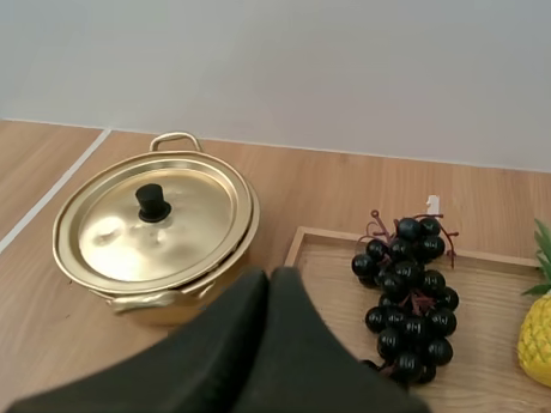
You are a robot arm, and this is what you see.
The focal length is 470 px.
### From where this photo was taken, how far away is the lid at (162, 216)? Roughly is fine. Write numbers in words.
forty centimetres

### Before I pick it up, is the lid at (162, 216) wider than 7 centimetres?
yes

